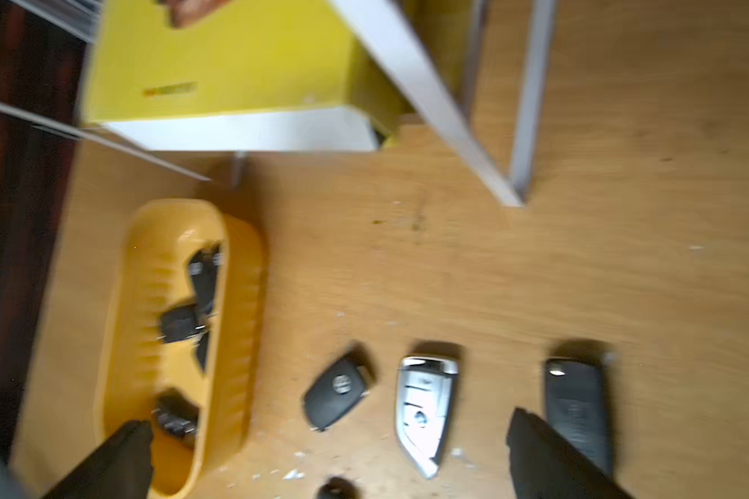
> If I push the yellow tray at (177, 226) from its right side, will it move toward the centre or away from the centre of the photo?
away from the centre
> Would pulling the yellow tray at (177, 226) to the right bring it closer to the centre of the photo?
yes
